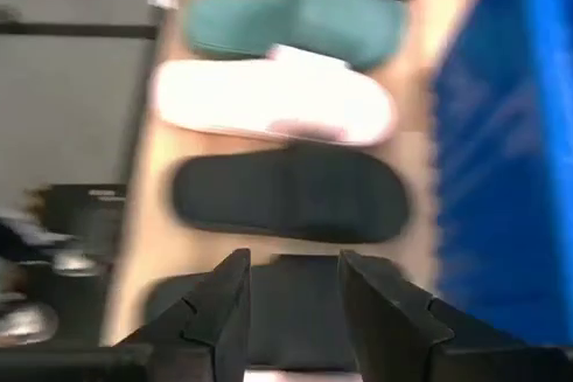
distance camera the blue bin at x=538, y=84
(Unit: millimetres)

It's about 205 millimetres away.

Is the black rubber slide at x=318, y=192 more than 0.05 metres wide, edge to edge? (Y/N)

Y

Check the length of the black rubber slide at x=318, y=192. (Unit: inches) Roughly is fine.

About 9 inches, I think.

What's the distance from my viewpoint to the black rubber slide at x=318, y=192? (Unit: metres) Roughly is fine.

That's 0.36 metres.

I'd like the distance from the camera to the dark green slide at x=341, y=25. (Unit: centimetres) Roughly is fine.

Roughly 41 centimetres from the viewpoint.

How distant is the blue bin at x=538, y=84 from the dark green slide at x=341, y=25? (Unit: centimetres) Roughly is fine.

Roughly 25 centimetres in a straight line.

